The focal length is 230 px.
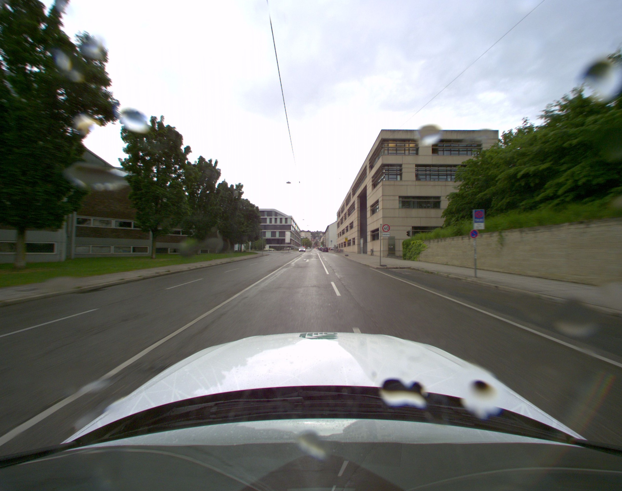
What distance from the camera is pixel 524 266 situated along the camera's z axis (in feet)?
36.6

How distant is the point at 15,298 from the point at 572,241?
19377mm

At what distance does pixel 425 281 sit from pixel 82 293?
1359cm

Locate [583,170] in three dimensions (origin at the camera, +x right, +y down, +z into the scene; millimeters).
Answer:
(12157, -3306, 10536)

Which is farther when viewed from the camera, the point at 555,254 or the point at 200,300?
the point at 555,254

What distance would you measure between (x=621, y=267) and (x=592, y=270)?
812mm

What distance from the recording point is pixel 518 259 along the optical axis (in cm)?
1154

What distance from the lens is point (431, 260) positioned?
20015mm

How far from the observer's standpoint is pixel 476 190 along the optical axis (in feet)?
60.1

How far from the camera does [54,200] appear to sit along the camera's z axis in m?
13.2

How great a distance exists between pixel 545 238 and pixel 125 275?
799 inches

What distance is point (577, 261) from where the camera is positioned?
29.4ft

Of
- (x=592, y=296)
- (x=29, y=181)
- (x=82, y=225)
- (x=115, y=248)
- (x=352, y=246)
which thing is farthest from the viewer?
(x=352, y=246)

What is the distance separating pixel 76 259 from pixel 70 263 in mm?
3444

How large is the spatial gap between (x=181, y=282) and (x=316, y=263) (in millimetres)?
11430

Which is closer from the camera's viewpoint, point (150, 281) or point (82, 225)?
point (150, 281)

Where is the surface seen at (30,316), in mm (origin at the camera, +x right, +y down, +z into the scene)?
(-6638, 1656, 5429)

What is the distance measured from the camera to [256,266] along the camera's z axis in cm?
1845

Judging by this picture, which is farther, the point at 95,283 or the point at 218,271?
the point at 218,271

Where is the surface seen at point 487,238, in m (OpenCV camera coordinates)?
(10.09, -0.34, 13.60)

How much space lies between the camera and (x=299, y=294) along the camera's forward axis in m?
7.34

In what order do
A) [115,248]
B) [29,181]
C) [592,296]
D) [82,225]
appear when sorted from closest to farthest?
[592,296], [29,181], [82,225], [115,248]

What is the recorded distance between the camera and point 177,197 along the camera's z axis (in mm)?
23306
